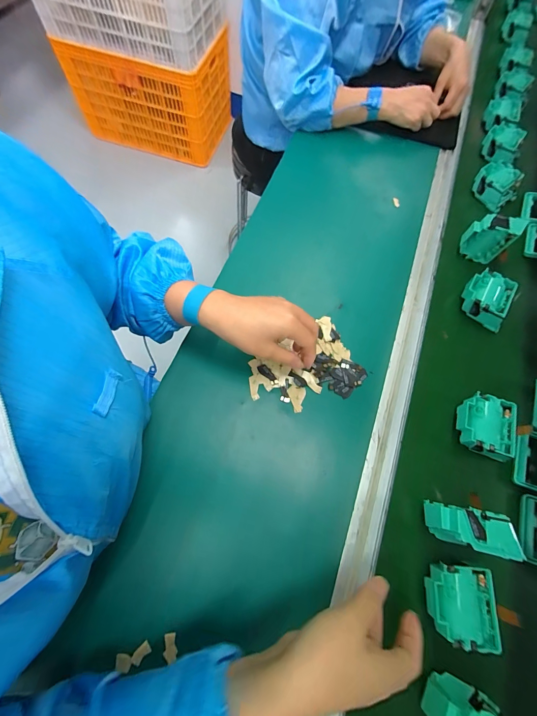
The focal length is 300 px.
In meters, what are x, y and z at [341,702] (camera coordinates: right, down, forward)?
(0.054, 0.255, 0.221)

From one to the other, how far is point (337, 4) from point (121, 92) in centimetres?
123.8

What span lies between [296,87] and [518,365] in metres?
0.635

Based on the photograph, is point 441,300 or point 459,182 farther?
point 459,182

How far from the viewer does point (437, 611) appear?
1.049 ft

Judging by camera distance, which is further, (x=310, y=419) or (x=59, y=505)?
(x=310, y=419)

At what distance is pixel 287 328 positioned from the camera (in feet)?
1.103

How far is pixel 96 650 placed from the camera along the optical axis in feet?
1.067

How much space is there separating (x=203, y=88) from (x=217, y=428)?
1477 mm

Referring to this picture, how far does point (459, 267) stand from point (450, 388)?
0.792 ft

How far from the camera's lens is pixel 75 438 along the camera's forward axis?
23.0 cm

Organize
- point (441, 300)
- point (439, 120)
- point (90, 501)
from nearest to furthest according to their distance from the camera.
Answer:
point (90, 501) < point (441, 300) < point (439, 120)

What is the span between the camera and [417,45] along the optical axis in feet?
2.302

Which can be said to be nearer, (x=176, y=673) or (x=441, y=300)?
(x=176, y=673)

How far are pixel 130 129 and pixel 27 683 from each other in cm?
192.1

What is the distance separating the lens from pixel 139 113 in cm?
139.3

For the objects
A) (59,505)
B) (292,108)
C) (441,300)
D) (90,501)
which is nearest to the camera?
(59,505)

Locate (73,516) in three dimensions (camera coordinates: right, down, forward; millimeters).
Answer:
(-150, 122, 230)

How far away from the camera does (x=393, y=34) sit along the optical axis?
64.9 cm

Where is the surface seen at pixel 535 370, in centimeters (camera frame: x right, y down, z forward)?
(42.7, 2.1, 47.7)

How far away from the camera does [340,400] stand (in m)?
0.826

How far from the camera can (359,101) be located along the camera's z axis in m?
0.579

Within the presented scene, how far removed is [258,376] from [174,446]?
450mm
